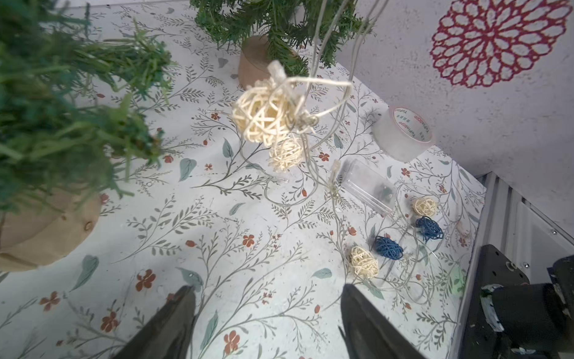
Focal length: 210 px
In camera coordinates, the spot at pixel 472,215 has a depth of 0.387 meters.
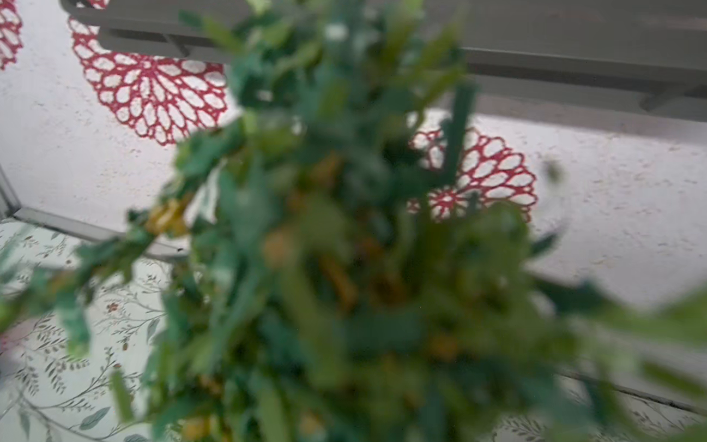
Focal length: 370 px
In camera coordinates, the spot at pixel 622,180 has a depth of 0.385 meters.
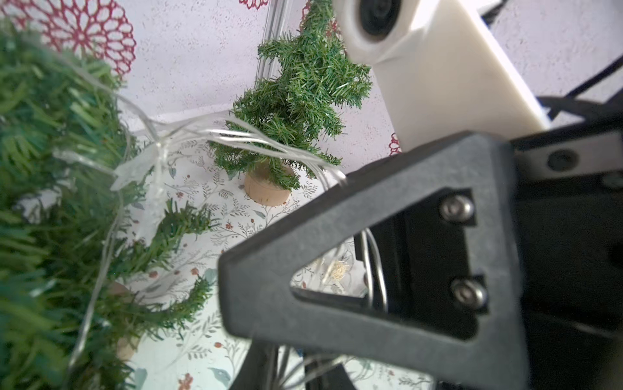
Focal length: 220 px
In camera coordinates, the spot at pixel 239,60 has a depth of 0.594 meters.
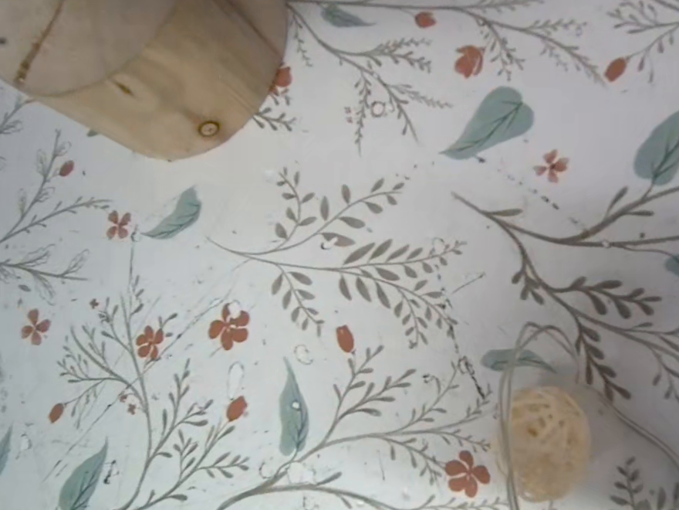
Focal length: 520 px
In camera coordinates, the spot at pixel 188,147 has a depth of 0.235 meters.
